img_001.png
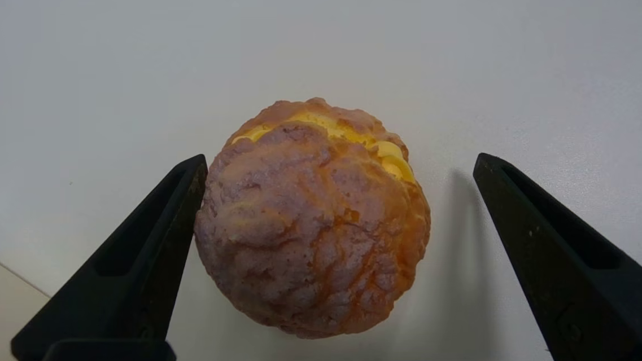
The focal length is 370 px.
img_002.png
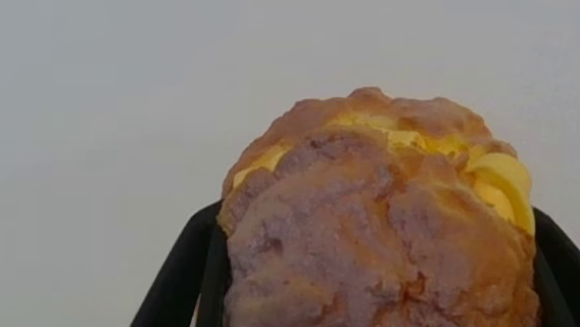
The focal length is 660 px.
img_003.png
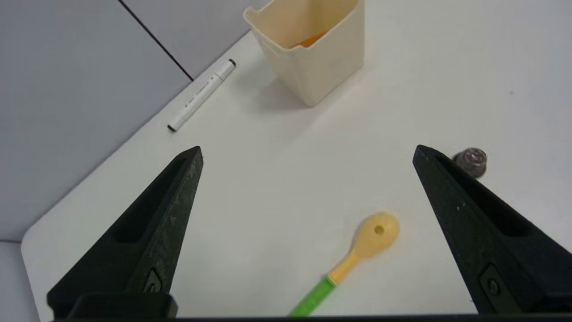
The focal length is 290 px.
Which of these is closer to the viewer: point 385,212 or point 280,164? Point 385,212.
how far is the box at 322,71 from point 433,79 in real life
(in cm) 15.2 cm.
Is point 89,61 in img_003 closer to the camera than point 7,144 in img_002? No.
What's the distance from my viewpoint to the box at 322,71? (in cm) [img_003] 36.6 cm.
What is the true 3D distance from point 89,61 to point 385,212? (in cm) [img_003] 43.0 cm.
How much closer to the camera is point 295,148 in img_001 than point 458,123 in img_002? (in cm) 3.5 cm.
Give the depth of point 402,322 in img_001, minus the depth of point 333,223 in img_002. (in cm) 3.1 cm.
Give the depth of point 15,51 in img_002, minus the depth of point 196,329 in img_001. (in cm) 5.9 cm.
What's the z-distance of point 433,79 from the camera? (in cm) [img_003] 38.2 cm.
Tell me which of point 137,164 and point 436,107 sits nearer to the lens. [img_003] Point 436,107.
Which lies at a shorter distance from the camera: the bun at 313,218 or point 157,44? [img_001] The bun at 313,218.
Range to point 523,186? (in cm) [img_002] 11.8 cm.
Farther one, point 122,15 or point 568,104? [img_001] Point 122,15.
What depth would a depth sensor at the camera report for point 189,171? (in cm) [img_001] 10.9 cm.
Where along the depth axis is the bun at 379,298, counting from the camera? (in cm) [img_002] 9.6 cm.
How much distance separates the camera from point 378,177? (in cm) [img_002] 10.9 cm.
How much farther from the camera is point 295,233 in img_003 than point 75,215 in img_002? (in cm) 16.9 cm.
